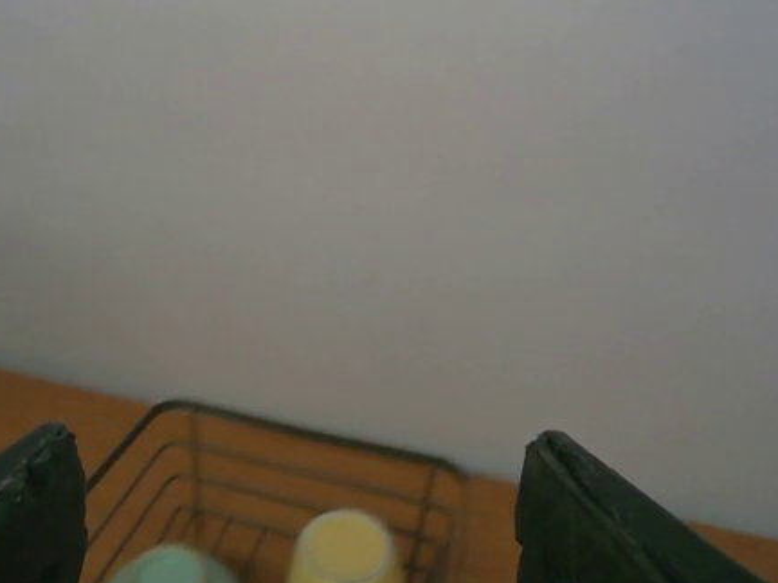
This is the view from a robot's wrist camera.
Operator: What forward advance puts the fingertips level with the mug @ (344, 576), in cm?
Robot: 19.3 cm
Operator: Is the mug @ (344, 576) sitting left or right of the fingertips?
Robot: right
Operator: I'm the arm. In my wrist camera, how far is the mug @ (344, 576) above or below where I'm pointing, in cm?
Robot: down by 30.3 cm
